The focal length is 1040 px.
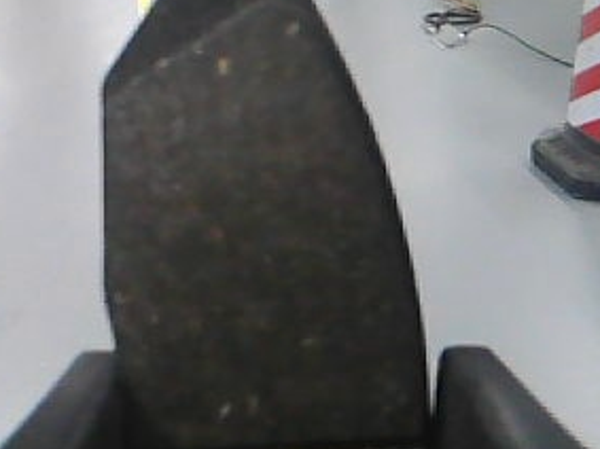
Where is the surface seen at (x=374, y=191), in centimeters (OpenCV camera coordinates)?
(0.8, -0.4, 11.8)

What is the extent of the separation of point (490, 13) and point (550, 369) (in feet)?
6.773

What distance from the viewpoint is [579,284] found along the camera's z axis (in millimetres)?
1984

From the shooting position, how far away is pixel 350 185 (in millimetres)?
117

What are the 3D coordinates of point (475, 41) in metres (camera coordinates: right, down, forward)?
(0.567, -0.592, 3.338)

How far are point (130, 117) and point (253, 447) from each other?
0.129ft

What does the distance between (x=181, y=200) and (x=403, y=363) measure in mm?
31

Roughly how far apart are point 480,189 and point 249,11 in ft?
7.579

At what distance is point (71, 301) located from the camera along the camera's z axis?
2.153m

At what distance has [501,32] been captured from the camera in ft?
11.057

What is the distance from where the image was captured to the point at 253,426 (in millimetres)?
117

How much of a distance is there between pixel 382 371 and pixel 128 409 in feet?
0.093

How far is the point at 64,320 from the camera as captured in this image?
2.087 m

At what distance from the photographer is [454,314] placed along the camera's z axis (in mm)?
1944

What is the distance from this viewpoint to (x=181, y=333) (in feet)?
0.379

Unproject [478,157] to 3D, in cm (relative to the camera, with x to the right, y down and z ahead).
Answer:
(43.5, -16.4, 254.6)

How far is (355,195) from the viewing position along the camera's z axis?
0.117m

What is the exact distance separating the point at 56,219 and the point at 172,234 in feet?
8.080
